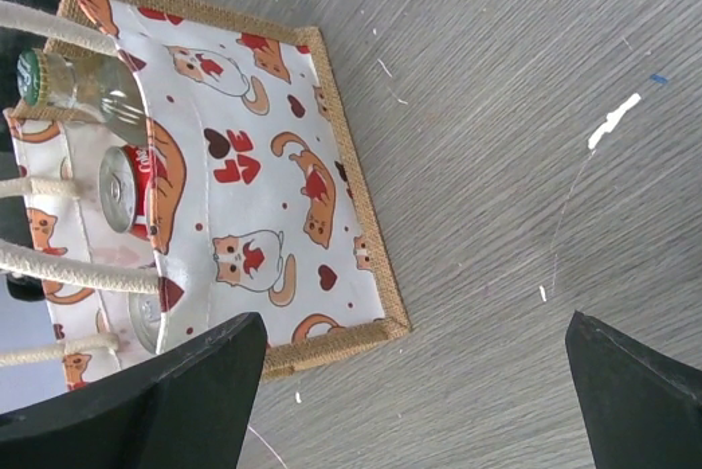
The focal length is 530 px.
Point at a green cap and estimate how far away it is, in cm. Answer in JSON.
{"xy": [31, 62], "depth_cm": 24.9}
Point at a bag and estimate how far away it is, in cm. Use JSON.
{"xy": [261, 218], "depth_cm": 27.4}
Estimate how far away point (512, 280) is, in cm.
28.6
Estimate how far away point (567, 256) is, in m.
0.265
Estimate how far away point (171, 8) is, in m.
0.288
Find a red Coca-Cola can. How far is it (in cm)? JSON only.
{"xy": [126, 164], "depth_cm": 31.5}
